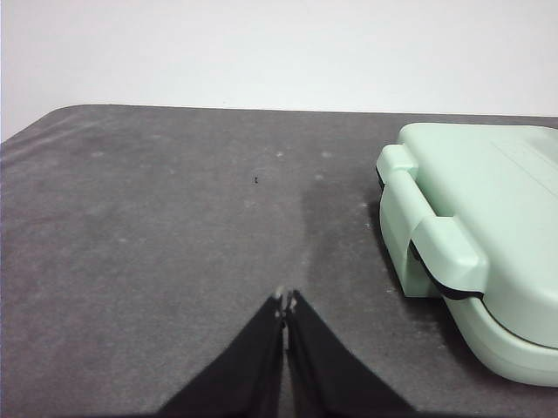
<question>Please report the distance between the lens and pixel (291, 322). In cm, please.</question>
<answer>~10.0 cm</answer>
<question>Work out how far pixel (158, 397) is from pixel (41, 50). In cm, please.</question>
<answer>~64.4 cm</answer>
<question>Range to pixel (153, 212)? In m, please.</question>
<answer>~0.402 m</answer>
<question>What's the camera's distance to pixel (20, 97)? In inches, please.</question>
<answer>~27.1 in</answer>
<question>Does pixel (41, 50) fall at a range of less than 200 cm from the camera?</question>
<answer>yes</answer>
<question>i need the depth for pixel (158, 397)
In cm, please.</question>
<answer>~23.1 cm</answer>
